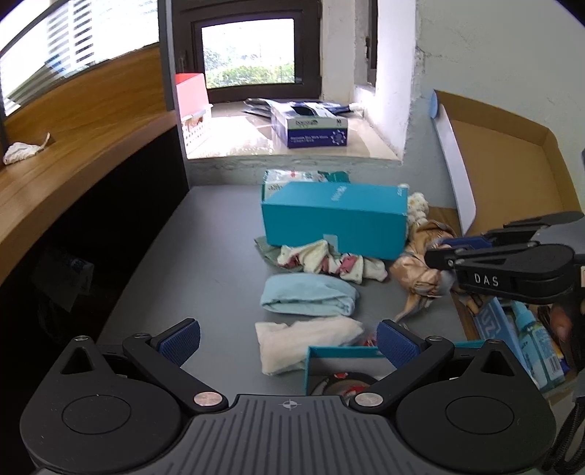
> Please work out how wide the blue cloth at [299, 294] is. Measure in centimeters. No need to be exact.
4cm.
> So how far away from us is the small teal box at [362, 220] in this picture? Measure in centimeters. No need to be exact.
27cm.
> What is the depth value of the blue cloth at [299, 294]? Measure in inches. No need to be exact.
10in.
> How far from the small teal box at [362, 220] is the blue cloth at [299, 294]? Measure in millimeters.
99mm.
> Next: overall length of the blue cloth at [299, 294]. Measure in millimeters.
92mm.
